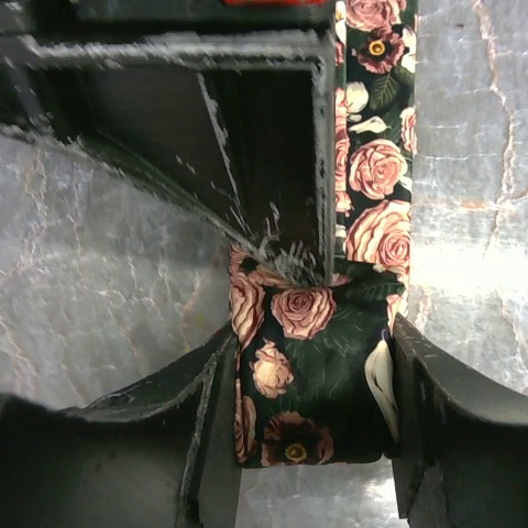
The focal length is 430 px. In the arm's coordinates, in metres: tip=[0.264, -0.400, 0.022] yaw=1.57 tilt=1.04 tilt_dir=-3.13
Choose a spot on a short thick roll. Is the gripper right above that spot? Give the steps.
Short thick roll: pixel (306, 378)
Where the gripper would land: (319, 319)
Gap right in the picture ≈ -0.002 m
Gap up in the picture ≈ -0.017 m
Picture right, in the arm's axes = (cos(yaw), sin(yaw)) = (cos(1.57), sin(1.57)) = (0.001, 1.000)
Picture up, in the arm's axes = (-sin(yaw), cos(yaw)) = (-1.000, 0.001)
Move = gap right · picture right + gap up · picture up = -0.002 · (0.001, 1.000) + (-0.017) · (-1.000, 0.001) = (0.017, -0.002) m
Goal = tip + move = (0.264, -0.400) + (0.017, -0.002) = (0.281, -0.402) m
Length of the move = √(0.017² + (-0.002)²) = 0.017 m
Lined up (within 0.02 m)? 0.017 < 0.02, so yes
